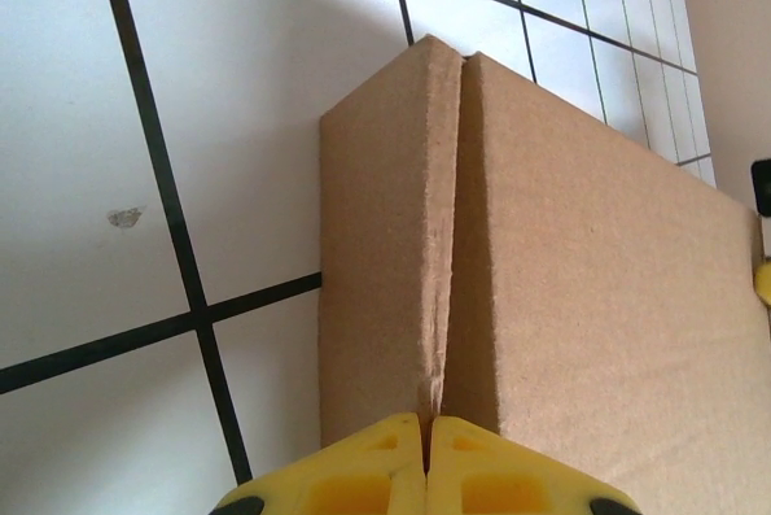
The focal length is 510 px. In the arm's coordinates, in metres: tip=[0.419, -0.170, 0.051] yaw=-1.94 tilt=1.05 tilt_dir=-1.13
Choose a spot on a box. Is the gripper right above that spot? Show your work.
Box: pixel (583, 306)
Going straight down, the gripper lands at: (274, 427)
Gap right in the image ~ 0.061 m
Gap up in the image ~ 0.030 m
Image right, in the arm's axes = (cos(yaw), sin(yaw)) = (cos(-1.94), sin(-1.94)) = (-0.361, -0.933)
Image up, in the arm's axes = (-sin(yaw), cos(yaw)) = (0.933, -0.361)
Move = gap right * image right + gap up * image up = 0.061 * (-0.361, -0.933) + 0.030 * (0.933, -0.361) = (0.006, -0.068) m
Goal = tip + move = (0.419, -0.170) + (0.006, -0.068) = (0.425, -0.238) m
Length of the move = sqrt(0.006**2 + (-0.068)**2) = 0.068 m
Lined up (within 0.02 m)? 0.068 >= 0.02, so no
